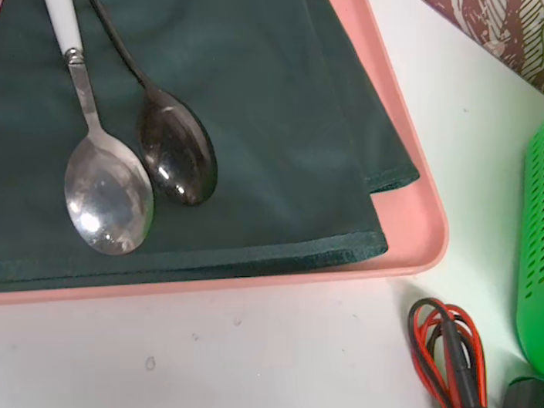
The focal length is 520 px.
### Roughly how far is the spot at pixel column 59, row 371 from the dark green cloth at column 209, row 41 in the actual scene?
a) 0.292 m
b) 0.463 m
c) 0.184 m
c)

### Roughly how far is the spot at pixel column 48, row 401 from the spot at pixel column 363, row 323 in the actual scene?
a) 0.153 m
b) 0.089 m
a)

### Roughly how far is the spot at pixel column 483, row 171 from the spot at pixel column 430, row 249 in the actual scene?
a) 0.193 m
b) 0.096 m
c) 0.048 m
b)

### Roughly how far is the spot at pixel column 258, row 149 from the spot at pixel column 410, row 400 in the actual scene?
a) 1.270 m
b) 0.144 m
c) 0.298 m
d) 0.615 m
b)

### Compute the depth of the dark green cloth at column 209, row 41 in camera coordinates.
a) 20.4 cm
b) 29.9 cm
b)

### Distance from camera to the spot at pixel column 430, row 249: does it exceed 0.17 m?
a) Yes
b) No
a)

